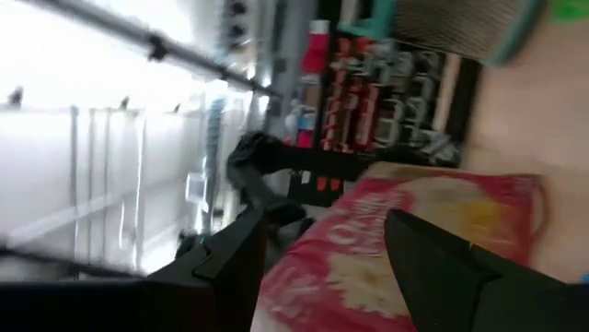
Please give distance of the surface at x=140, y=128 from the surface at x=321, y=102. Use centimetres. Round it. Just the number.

201

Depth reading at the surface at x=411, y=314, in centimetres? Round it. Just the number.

9

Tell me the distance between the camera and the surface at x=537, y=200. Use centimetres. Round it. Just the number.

34

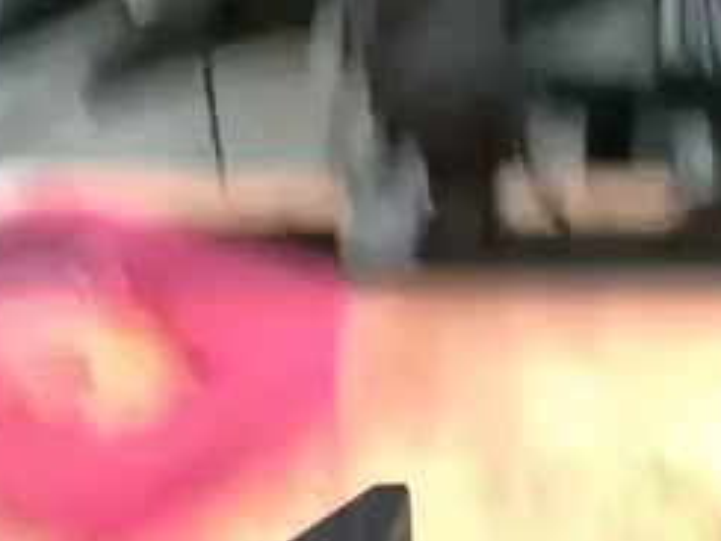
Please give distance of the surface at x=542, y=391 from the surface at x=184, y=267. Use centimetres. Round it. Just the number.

22

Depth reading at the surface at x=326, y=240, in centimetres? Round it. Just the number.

70

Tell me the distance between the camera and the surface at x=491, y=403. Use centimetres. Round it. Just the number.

53

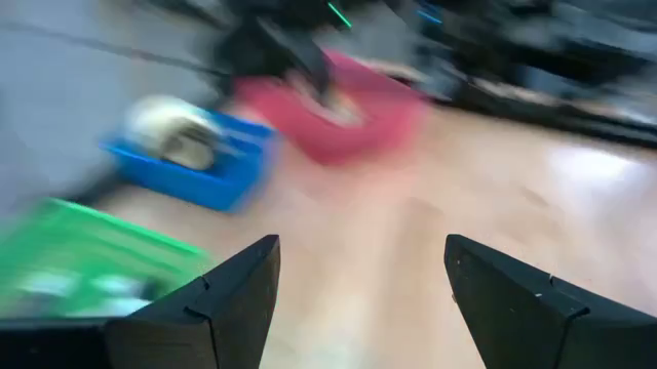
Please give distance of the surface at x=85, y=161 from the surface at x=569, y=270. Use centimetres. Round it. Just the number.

208

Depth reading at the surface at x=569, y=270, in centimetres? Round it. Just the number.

33

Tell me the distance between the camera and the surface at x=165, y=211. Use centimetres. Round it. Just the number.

36

